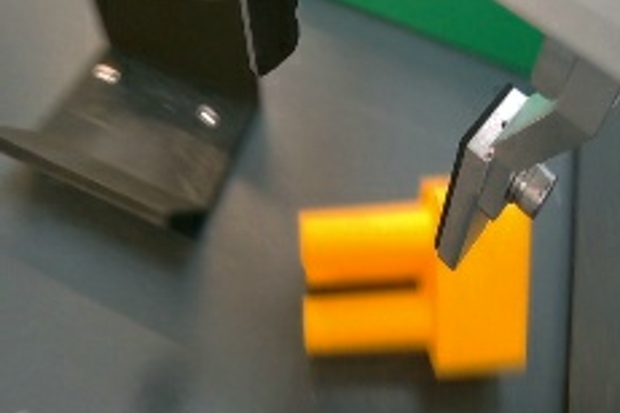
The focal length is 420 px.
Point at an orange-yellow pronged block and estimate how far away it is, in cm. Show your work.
Position in the image: (471, 320)
Edge pixels: (307, 278), (527, 278)
Span in pixels = 527 - 307 = 220 px
Real span ≈ 9.8 cm
Distance from the camera = focal length * real span / span in pixels = 420 * 9.8 / 220 = 18.7 cm
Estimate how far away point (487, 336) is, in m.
0.186
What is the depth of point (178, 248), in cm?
23.4
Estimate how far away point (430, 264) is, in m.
0.188
